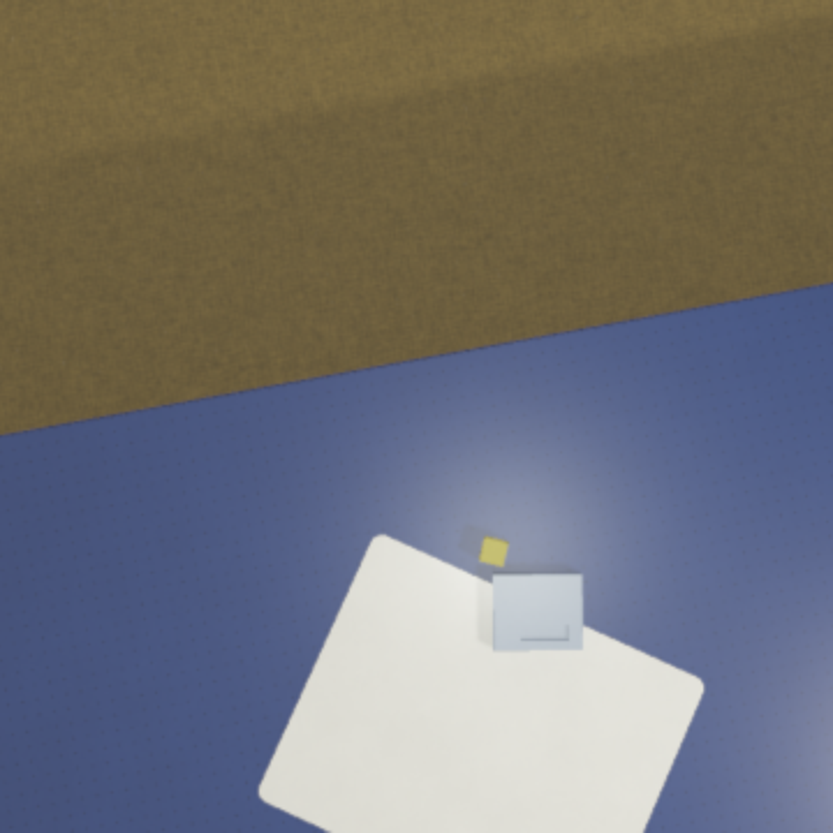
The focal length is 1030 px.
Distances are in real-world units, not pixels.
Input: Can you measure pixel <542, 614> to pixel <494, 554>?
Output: roughly 66 millimetres
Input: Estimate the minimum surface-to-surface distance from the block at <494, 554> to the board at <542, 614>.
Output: roughly 7 millimetres
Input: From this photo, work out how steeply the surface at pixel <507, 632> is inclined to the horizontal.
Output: roughly 2 deg
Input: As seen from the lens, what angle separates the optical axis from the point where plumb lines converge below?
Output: roughly 5 deg
